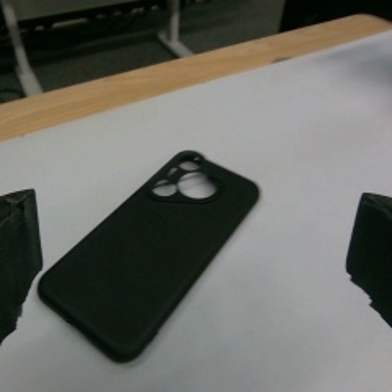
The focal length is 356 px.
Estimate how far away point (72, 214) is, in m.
0.26
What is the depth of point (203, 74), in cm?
44.8
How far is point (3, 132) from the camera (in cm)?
35.1
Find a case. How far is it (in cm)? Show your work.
Pixel: (150, 249)
Opposite edges: (112, 212), (195, 281)
Span in the image = √((195 - 112)² + (281 - 212)²) = 108 px
Actual span ≈ 7.5 cm
Distance from the camera = focal length · actual span / span in the image = 356 · 7.5 / 108 = 24.7 cm
